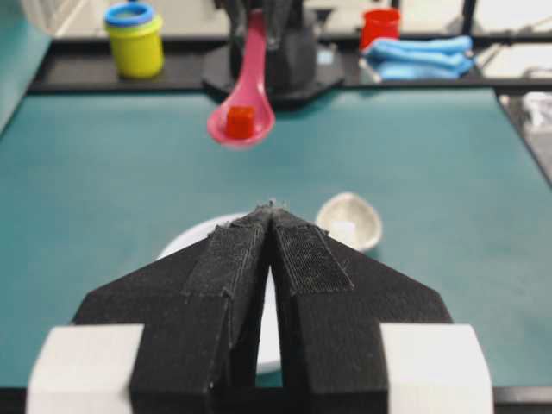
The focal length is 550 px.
**Question:** What depth does the camera see the red cup at? Tell me briefly.
**Answer:** 87.3 cm, roughly.

**Question:** What depth would a depth sensor at the camera report for the point at (220, 243)? Answer in a sentence.
**Answer:** The depth is 8.7 cm.

**Question:** Identify the one closer to the camera: the yellow pot or the point at (28, 316). Answer in a sentence.
**Answer:** The point at (28, 316) is the nearer one.

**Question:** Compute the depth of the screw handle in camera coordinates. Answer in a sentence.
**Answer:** I don't see a screw handle.

